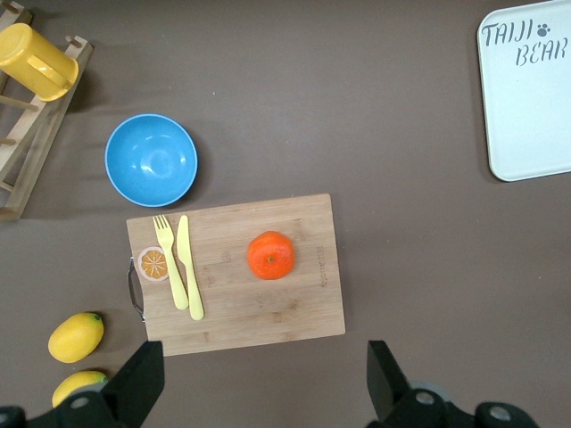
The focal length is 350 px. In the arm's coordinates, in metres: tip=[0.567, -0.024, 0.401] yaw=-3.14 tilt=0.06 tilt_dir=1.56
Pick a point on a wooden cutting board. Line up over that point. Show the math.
Wooden cutting board: at (251, 311)
Spot straight below the gripper: (282, 221)
Gap right in the picture ~ -0.054 m
Gap up in the picture ~ -0.148 m
Picture right, in the arm's axes = (cos(yaw), sin(yaw)) = (cos(-3.14), sin(-3.14)) = (-1.000, -0.002)
Picture up, in the arm's axes = (-sin(yaw), cos(yaw)) = (0.002, -1.000)
Move = gap right * picture right + gap up * picture up = -0.054 * (-1.000, -0.002) + (-0.148) * (0.002, -1.000) = (0.054, 0.148) m
Goal = tip + move = (0.567, -0.024) + (0.054, 0.148) = (0.621, 0.124) m
Length of the move = sqrt(0.054**2 + 0.148**2) = 0.158 m
Lined up before the move (within 0.02 m)? 0.158 >= 0.02, so no
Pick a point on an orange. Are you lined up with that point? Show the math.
Orange: at (270, 250)
Spot straight below the gripper: (282, 221)
Gap right in the picture ~ -0.017 m
Gap up in the picture ~ -0.033 m
Picture right, in the arm's axes = (cos(yaw), sin(yaw)) = (cos(-3.14), sin(-3.14)) = (-1.000, -0.002)
Picture up, in the arm's axes = (-sin(yaw), cos(yaw)) = (0.002, -1.000)
Move = gap right * picture right + gap up * picture up = -0.017 * (-1.000, -0.002) + (-0.033) * (0.002, -1.000) = (0.017, 0.033) m
Goal = tip + move = (0.567, -0.024) + (0.017, 0.033) = (0.584, 0.009) m
Length of the move = sqrt(0.017**2 + 0.033**2) = 0.037 m
Lined up (within 0.02 m)? 0.037 >= 0.02, so no
